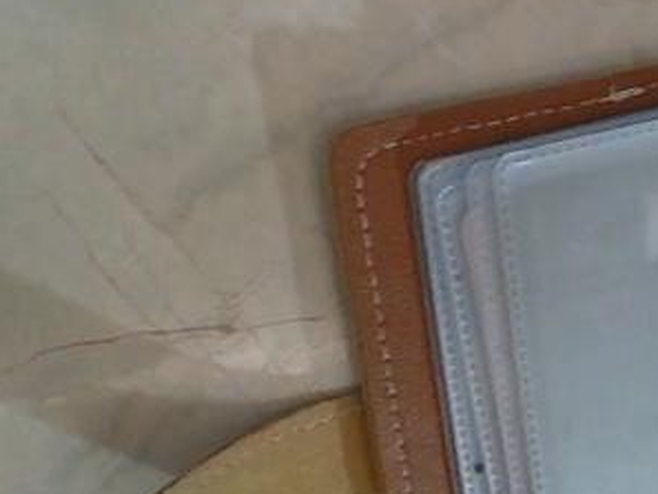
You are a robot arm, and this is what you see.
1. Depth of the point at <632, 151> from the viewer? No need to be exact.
12 centimetres
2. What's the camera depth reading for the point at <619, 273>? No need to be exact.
13 centimetres
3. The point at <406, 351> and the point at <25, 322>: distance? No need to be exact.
5 centimetres
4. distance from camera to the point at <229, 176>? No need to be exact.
12 centimetres
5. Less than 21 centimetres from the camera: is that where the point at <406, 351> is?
yes
